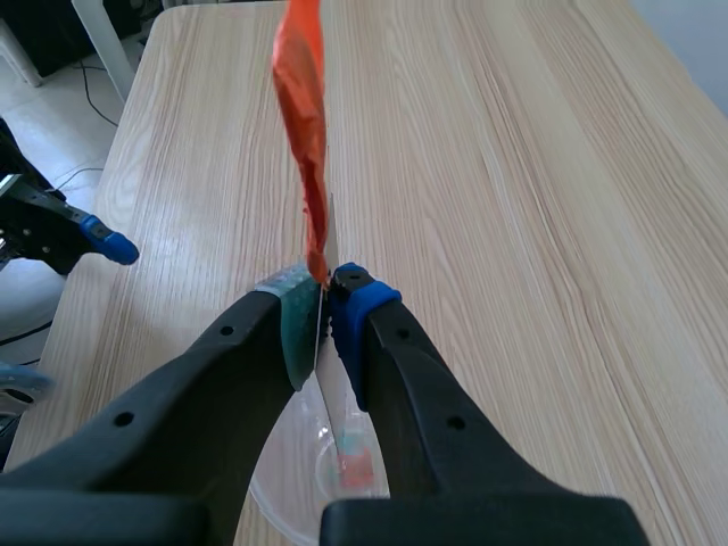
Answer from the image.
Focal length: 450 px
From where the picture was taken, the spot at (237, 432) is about 85 mm away.
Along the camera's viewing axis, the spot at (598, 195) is 390 mm out.
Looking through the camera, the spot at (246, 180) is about 400 mm away.
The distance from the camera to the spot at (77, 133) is 1545 mm.
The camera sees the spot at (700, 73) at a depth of 632 mm.
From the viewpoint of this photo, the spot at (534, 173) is 404 mm away.
